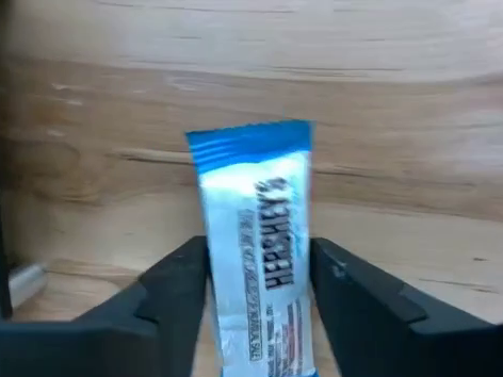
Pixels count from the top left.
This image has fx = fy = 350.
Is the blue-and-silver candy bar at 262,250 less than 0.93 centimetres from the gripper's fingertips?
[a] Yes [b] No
b
